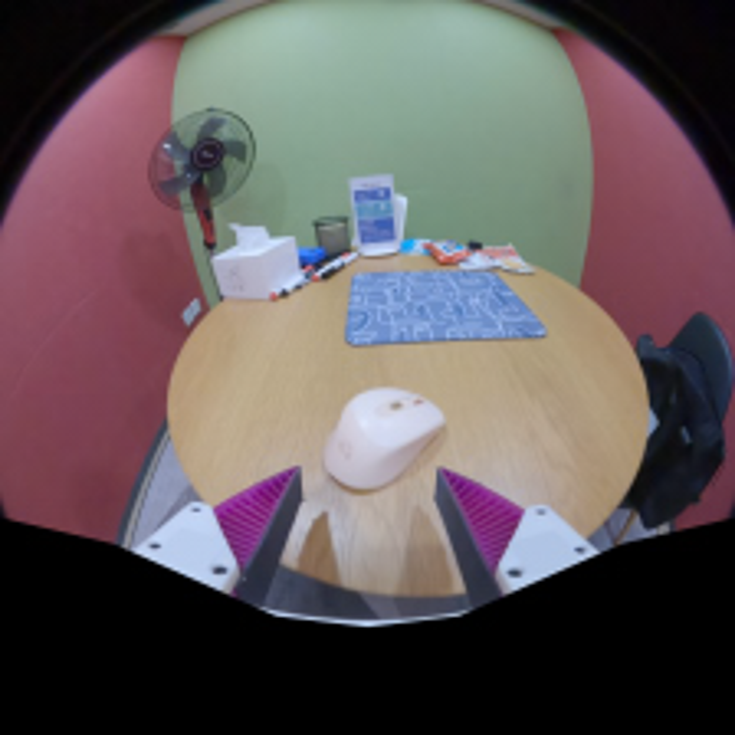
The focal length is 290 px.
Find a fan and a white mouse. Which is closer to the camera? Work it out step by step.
Fan: at (201, 162), depth: about 67.4 cm
White mouse: at (375, 438), depth: about 21.5 cm
Comparison: 21.5 < 67.4
Closer: white mouse
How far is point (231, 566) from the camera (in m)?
0.064
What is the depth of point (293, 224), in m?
1.333
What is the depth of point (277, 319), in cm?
45.0
